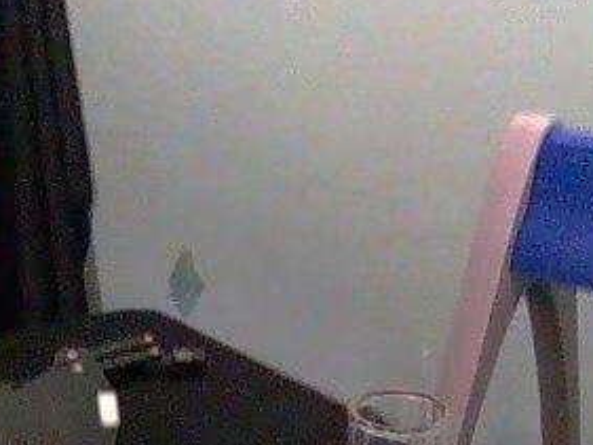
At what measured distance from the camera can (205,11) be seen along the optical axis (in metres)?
0.777

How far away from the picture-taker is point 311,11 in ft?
2.187

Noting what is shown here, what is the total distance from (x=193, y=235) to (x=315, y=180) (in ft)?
0.677

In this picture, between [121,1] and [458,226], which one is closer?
[458,226]

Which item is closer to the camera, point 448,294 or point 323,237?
point 448,294

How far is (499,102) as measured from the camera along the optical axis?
0.539 metres

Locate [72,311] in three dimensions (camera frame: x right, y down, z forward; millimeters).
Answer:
(-274, 111, 1036)

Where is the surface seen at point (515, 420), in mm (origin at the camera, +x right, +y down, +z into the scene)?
(155, 139, 565)

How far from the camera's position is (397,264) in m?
0.636

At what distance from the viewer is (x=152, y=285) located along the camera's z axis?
3.092 feet

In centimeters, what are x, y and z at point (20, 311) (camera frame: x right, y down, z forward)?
(-33.3, 10.9, 102.0)

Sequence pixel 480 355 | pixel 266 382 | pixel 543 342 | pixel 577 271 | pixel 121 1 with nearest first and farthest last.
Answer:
pixel 577 271 < pixel 480 355 < pixel 543 342 < pixel 266 382 < pixel 121 1

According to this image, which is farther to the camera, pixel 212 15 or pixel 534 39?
pixel 212 15

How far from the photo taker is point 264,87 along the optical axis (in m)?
0.727

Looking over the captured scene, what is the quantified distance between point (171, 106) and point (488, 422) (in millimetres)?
450

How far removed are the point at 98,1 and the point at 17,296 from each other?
35.6 centimetres

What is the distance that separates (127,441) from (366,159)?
288 mm

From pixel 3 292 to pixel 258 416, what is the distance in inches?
19.21

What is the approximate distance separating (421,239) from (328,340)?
0.497ft

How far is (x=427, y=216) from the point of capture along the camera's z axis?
1.985 ft

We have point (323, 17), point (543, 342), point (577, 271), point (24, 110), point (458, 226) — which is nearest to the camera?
point (577, 271)

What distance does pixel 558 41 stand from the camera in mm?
499

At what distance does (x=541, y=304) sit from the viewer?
432mm
